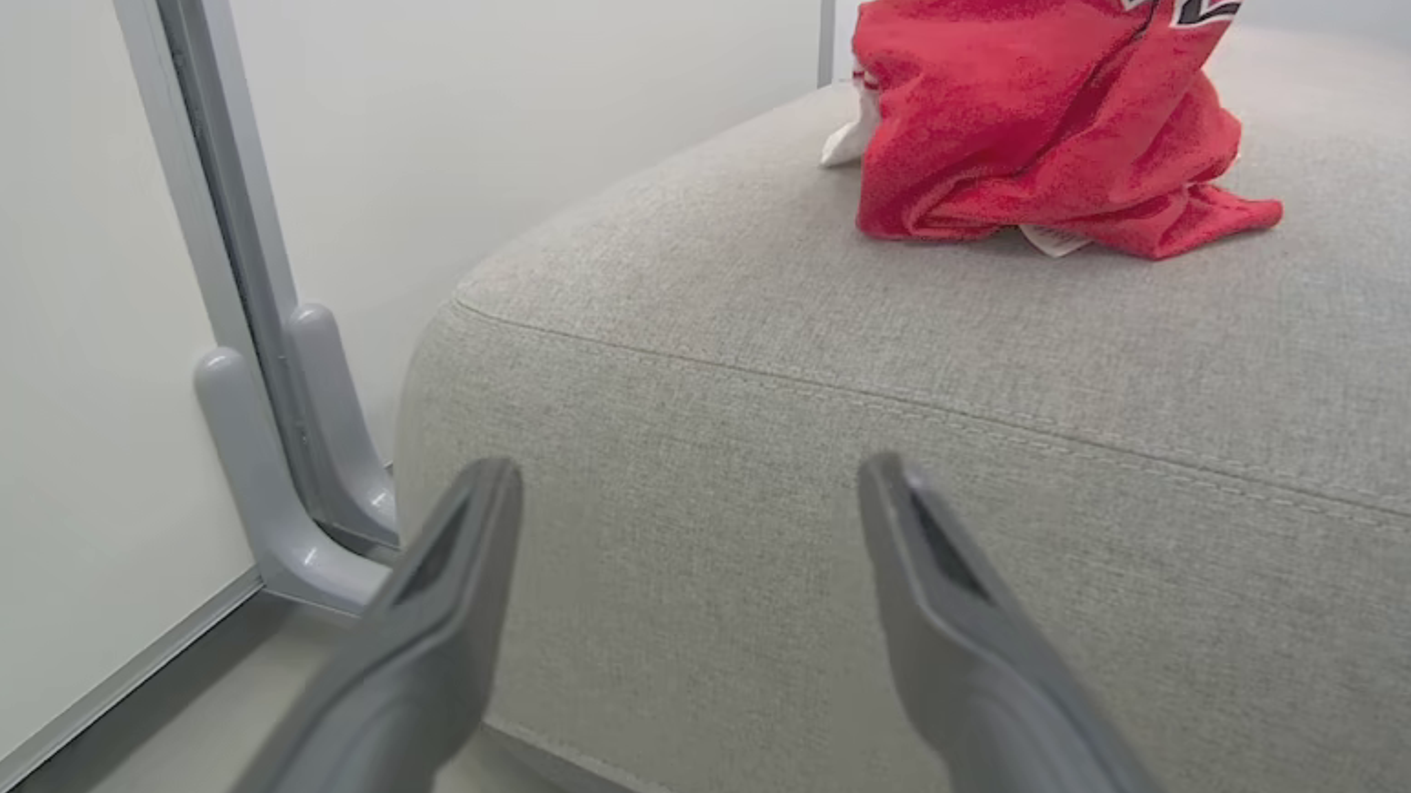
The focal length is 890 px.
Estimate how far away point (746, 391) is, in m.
0.328
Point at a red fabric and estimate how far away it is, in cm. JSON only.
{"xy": [1059, 126], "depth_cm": 33.3}
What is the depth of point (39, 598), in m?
0.500
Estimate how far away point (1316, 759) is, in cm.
25.3
